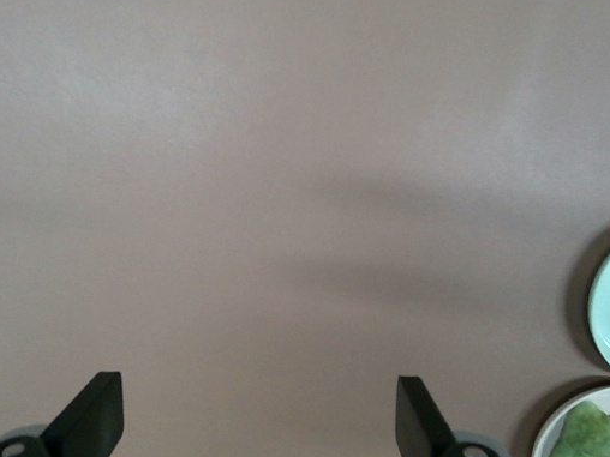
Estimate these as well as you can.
Judging by eye, the surface at (407, 245) is 51.1 cm from the camera.
Judging by eye, the surface at (12, 172) is 46.5 cm from the camera.
Judging by eye, the surface at (3, 268) is 48.3 cm from the camera.
Judging by eye, the surface at (401, 352) is 53.3 cm from the camera.
Judging by eye, the surface at (75, 294) is 49.4 cm from the camera.
Judging by eye, the surface at (600, 88) is 49.4 cm from the camera.
